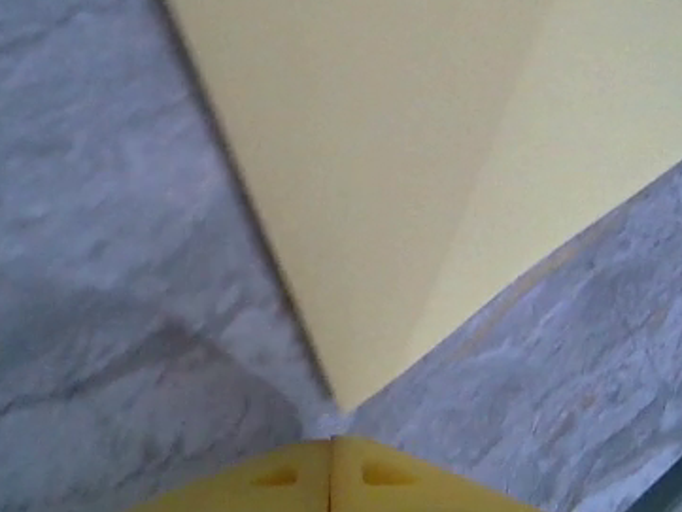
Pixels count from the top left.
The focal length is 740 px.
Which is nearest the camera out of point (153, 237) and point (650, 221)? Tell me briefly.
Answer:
Closer: point (153, 237)
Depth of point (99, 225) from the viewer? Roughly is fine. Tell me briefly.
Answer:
That's 7 cm.
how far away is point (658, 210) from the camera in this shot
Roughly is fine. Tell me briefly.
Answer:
Estimated at 12 cm.
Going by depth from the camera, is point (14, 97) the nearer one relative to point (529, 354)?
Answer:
Yes
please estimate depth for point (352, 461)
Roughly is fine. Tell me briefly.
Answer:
It's about 8 cm away.
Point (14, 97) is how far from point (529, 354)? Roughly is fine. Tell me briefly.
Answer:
The distance is about 8 cm.
